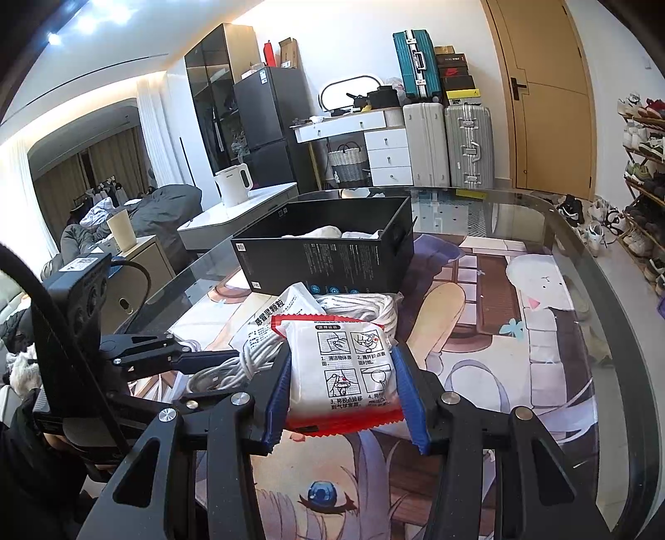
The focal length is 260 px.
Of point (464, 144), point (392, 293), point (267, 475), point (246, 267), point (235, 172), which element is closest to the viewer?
point (267, 475)

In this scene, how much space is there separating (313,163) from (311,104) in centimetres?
67.0

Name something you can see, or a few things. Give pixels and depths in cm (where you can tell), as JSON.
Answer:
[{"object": "glass worktop", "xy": [540, 216]}, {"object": "puffy red-edged packet", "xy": [345, 370], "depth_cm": 10.5}, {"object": "black box", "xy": [328, 249], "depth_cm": 21.5}]

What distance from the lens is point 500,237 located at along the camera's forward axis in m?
0.315

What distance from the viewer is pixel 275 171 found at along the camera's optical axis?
2250 millimetres

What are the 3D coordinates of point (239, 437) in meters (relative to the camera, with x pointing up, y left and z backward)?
(-0.044, 0.031, -0.061)

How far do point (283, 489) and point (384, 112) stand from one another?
6.876 ft

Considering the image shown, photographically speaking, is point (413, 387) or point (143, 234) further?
point (143, 234)

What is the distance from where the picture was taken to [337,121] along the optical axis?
1754mm

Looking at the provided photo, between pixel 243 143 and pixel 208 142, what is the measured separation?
62.1 cm

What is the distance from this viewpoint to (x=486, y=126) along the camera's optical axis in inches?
50.92

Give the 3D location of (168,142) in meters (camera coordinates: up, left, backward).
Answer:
(2.006, 2.424, -2.448)

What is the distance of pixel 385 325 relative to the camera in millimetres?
191

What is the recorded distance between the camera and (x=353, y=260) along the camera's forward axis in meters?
0.211

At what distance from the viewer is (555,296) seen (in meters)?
0.197

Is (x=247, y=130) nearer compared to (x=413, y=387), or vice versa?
(x=413, y=387)

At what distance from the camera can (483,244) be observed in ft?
0.997

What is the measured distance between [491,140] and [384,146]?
82.9 centimetres
